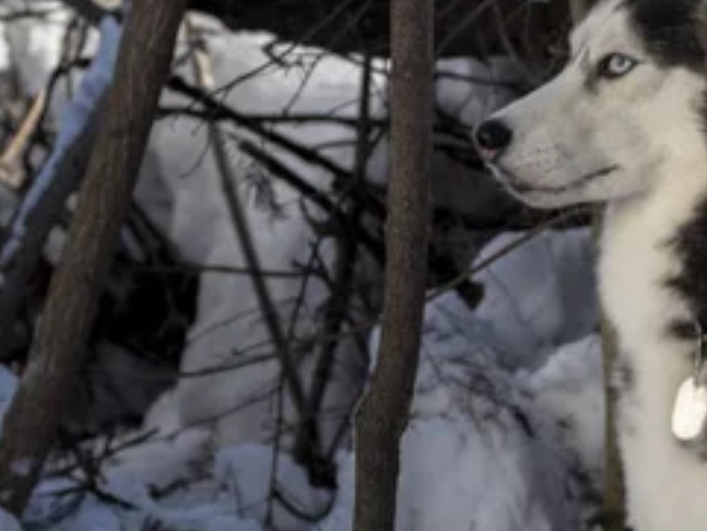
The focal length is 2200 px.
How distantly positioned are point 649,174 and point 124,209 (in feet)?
3.77

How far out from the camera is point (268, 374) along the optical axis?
6169 mm

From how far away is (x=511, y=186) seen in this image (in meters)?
4.15

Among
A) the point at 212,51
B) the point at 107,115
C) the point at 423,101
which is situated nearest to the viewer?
the point at 423,101

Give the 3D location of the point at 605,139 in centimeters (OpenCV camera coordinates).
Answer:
(47, -24, 409)

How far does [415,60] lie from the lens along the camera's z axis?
12.0 feet

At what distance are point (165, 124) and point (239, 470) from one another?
1.78m

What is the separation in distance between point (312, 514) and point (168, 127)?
78.2 inches

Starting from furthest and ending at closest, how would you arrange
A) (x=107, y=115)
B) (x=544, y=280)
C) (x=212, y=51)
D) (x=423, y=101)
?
(x=212, y=51)
(x=544, y=280)
(x=107, y=115)
(x=423, y=101)

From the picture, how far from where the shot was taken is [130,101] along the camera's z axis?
4545mm

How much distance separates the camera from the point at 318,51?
528 centimetres

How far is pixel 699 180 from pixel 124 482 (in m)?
1.95

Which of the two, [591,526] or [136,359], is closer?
[591,526]

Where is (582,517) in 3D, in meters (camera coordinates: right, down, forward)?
(0.52, 0.57, 4.94)

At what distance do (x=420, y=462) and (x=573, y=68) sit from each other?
1129 millimetres

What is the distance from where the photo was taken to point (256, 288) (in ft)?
19.6

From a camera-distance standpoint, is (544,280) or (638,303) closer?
(638,303)

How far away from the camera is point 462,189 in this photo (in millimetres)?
6026

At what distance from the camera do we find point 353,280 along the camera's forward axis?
5.86 metres

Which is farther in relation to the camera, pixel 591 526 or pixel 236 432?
pixel 236 432

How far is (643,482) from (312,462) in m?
1.81

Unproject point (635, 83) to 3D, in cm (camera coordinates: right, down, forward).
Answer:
(53, -34, 411)

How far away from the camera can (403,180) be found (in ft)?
12.0
